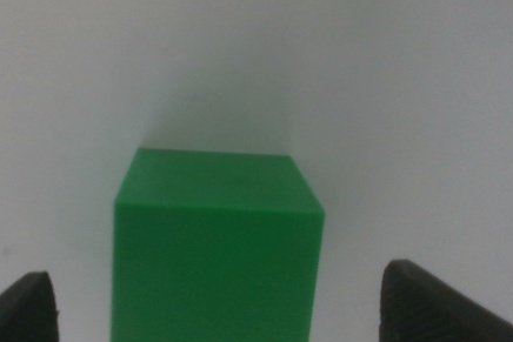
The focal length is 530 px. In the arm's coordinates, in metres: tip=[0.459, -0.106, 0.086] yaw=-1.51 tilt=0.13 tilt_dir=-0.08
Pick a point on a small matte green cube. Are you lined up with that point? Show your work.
Small matte green cube: at (220, 212)
Where the gripper would land: (225, 280)
Offset right in the picture ≈ -0.001 m
Offset up in the picture ≈ 0.017 m
Picture right, in the arm's axes = (cos(yaw), sin(yaw)) = (cos(-1.51), sin(-1.51)) = (0.061, -0.998)
Picture up, in the arm's axes = (-sin(yaw), cos(yaw)) = (0.998, 0.061)
Move = offset right × picture right + offset up × picture up = -0.001 × (0.061, -0.998) + 0.017 × (0.998, 0.061) = (0.017, 0.002) m
New position = tip + move = (0.459, -0.106) + (0.017, 0.002) = (0.476, -0.104) m
Distance to move = √(0.017² + 0.002²) = 0.017 m
Lined up (within 0.02 m)? 0.017 < 0.02, so yes
